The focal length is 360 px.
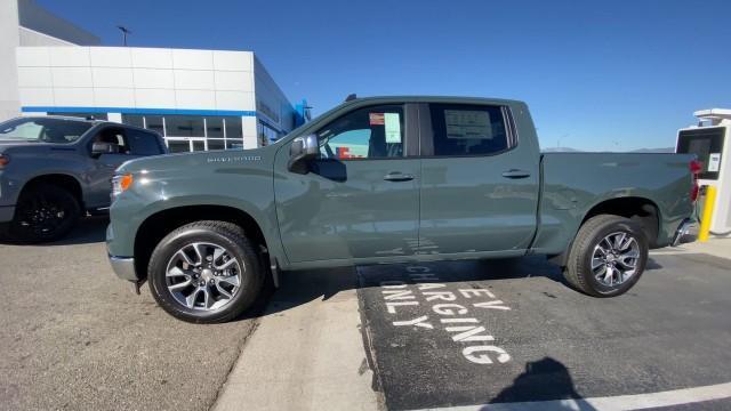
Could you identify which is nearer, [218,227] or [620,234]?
[218,227]

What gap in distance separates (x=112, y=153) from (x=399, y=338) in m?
5.98

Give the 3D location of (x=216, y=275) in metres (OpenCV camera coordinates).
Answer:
(-1.25, 0.59, 3.01)

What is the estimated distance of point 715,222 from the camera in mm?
6754

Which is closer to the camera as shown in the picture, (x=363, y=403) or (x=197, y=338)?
(x=363, y=403)

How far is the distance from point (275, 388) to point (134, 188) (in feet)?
6.28

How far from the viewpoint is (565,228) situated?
3.48 m

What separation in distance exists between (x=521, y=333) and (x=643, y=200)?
2063mm

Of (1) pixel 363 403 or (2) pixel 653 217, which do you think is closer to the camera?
(1) pixel 363 403

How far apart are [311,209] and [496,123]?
6.43 ft

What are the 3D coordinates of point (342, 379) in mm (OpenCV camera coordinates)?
(-150, 1116, 2305)

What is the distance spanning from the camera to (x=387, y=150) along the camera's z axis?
320 cm

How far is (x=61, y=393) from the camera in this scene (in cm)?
213

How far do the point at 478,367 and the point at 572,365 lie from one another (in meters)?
0.66

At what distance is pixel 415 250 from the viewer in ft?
10.7

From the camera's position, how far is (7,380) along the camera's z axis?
2232 mm

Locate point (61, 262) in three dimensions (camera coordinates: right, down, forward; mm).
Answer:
(-3830, 711, 4527)

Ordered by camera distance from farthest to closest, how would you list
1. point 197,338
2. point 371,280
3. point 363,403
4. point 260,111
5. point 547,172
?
point 260,111
point 371,280
point 547,172
point 197,338
point 363,403

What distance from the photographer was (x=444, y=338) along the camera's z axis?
283 centimetres

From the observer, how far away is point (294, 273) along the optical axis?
4438mm

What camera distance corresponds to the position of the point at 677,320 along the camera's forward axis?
3217 mm

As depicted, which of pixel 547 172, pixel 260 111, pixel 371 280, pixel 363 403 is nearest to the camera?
pixel 363 403

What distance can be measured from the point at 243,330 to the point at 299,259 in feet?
2.37
